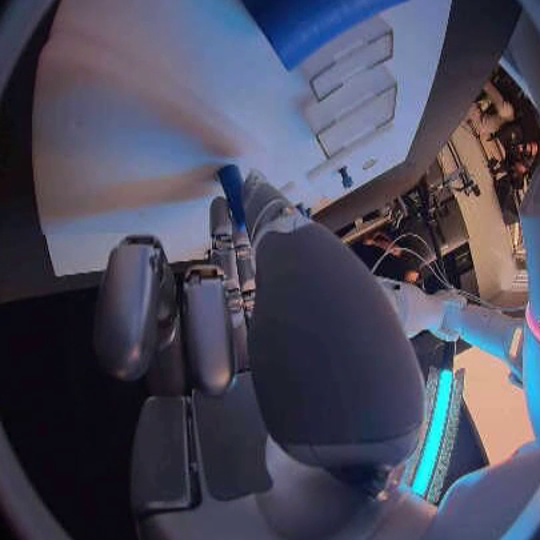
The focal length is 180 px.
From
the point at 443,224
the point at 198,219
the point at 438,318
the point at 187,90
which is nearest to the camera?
the point at 187,90

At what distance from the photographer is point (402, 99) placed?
0.359 ft

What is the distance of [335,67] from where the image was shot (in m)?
0.07

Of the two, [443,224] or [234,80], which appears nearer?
[234,80]

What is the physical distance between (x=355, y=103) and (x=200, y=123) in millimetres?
101

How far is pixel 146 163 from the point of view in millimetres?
91

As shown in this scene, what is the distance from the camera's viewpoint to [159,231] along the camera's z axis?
0.17 m

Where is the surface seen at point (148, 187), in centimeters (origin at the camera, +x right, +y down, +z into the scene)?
(-8.9, -4.7, 10.9)

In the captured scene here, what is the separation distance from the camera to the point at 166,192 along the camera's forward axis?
0.405ft

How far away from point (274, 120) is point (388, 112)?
0.09 meters

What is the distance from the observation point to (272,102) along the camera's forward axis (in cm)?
9.4

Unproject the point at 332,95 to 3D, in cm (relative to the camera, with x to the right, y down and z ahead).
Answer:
(3.8, -8.7, 8.6)

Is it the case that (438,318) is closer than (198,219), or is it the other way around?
(198,219)

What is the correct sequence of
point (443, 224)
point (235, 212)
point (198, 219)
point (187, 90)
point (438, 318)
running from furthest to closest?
point (443, 224) → point (438, 318) → point (198, 219) → point (235, 212) → point (187, 90)

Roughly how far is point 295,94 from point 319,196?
18.0 centimetres

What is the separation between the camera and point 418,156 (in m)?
0.26

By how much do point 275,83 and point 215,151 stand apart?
5.4 cm

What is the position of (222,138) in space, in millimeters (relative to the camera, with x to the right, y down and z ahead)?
(-33, -70, 104)

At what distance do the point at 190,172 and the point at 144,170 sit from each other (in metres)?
0.03

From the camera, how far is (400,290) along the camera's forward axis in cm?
33.7

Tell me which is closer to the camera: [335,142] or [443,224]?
[335,142]

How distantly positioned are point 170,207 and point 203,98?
0.296ft

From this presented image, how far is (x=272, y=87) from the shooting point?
8.4cm
